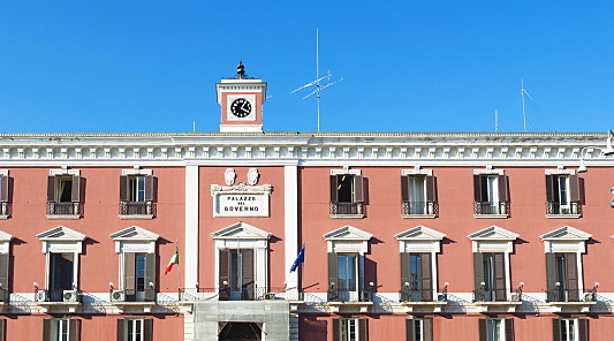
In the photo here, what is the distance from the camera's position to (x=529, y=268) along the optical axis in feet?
155

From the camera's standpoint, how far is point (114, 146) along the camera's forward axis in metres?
46.5

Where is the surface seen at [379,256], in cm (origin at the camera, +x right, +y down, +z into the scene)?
(392, 469, 4671)

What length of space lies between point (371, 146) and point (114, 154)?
14289 mm

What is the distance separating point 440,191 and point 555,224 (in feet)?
21.4

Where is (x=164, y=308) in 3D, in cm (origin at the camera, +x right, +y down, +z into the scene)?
(-768, 740, 4513)

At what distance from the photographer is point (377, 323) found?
45853mm

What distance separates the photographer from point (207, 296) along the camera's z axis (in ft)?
149

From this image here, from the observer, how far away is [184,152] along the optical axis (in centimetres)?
4707

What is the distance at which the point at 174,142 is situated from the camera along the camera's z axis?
153 feet

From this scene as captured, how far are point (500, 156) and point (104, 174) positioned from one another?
872 inches

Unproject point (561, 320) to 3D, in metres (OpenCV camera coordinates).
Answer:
(13.68, 8.14, 46.90)

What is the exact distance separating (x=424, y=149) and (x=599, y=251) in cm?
1101

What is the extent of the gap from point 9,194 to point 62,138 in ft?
14.0

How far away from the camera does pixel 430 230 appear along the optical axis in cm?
4705

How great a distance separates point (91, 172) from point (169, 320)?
9384mm

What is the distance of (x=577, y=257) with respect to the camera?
1878 inches

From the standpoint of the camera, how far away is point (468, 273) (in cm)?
4696
